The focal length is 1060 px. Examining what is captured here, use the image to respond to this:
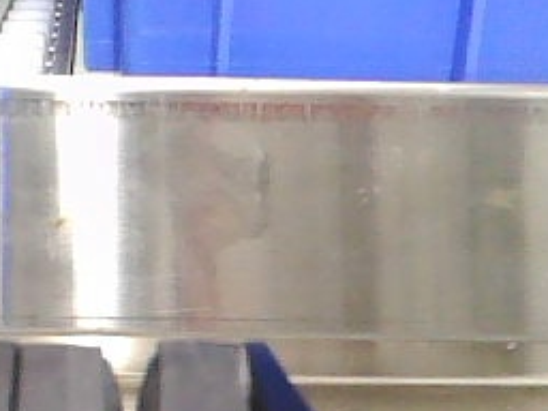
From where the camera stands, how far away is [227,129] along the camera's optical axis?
0.26 meters

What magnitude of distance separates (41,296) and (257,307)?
0.184 ft

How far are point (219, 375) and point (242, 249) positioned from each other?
6.57 inches

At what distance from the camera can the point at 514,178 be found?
28.4 cm

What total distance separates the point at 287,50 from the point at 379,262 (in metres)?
0.06

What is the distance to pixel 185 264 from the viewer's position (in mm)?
274

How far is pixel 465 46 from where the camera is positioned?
29.3 cm

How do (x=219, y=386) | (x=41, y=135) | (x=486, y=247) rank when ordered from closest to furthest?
(x=219, y=386) < (x=41, y=135) < (x=486, y=247)

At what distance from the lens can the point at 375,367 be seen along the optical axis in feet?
0.96

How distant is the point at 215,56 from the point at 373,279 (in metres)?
0.07

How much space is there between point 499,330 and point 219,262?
0.08 metres

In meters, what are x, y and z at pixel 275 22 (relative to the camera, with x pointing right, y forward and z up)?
(0.000, 0.288, 0.049)

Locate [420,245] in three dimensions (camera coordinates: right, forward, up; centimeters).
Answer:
(3.7, 28.4, -1.0)

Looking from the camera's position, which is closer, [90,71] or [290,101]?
[290,101]

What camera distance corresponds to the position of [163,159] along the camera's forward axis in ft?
0.86

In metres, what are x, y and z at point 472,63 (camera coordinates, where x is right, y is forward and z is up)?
(0.052, 0.294, 0.038)

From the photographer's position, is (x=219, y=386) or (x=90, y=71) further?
(x=90, y=71)

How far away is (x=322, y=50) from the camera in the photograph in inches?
11.54

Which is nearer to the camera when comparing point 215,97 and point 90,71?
point 215,97

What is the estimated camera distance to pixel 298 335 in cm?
28.6

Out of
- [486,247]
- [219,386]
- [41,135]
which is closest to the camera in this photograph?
[219,386]

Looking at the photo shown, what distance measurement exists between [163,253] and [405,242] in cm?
6.2

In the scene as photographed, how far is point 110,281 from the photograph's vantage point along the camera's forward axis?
0.27 m
